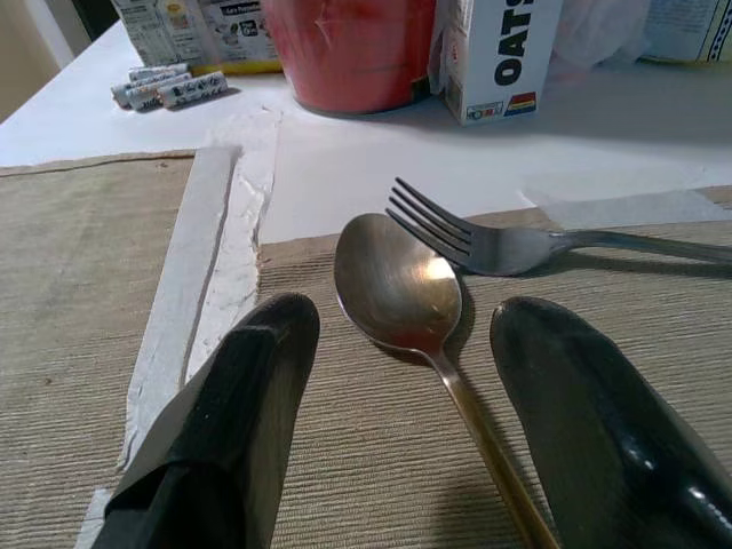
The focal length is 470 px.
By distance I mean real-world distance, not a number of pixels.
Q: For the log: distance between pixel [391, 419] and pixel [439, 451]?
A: My estimate is 1.6 centimeters.
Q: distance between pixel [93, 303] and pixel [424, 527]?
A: I'd say 14.8 centimeters.
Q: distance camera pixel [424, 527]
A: Depth: 11.0 centimeters.
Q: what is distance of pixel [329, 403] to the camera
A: About 13.6 centimeters from the camera.
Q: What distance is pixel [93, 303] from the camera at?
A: Roughly 17.7 centimeters from the viewpoint.
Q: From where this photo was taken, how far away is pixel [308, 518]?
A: That's 11.4 centimeters.
